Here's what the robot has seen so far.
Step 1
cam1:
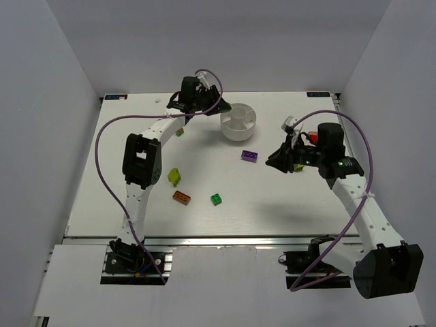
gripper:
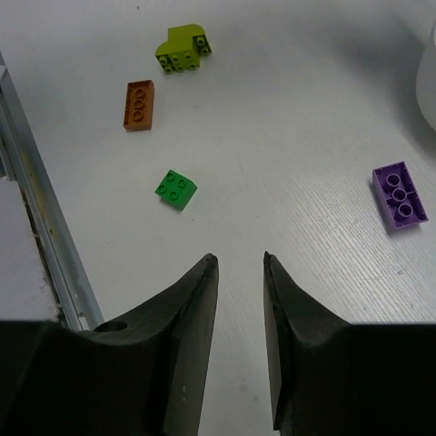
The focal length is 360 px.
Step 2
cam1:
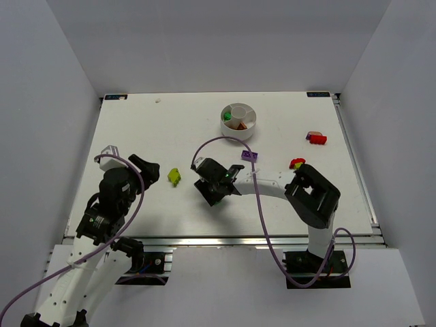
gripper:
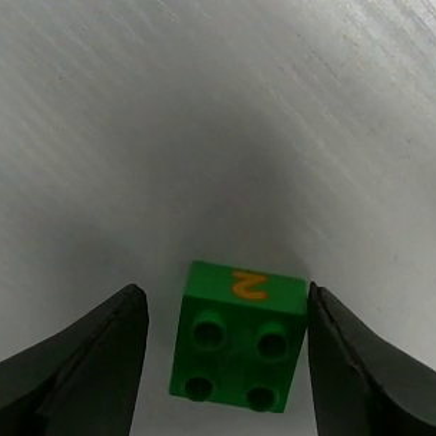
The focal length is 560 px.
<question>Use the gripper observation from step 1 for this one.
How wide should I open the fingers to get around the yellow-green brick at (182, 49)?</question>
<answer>I'd say 2.6 inches.</answer>
